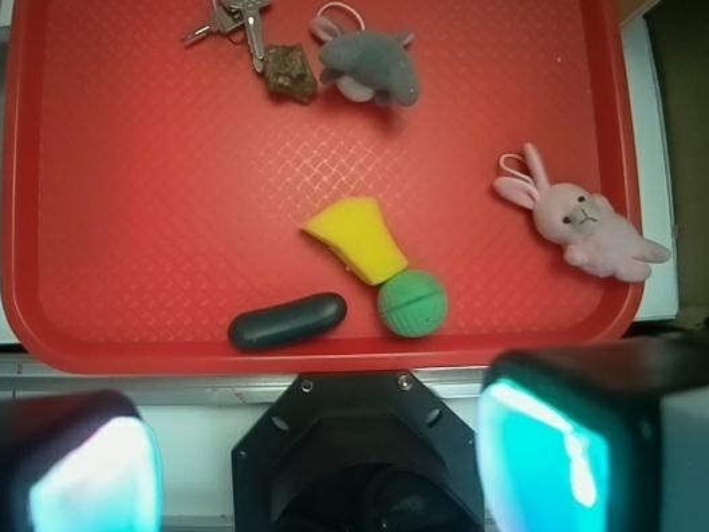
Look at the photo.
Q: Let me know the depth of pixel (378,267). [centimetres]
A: around 26.7cm
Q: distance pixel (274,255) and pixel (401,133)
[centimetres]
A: around 11.8cm
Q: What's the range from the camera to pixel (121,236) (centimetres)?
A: around 28.4cm
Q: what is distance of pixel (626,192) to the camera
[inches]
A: around 11.3in
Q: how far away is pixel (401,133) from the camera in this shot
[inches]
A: around 11.7in
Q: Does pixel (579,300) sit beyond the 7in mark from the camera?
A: yes
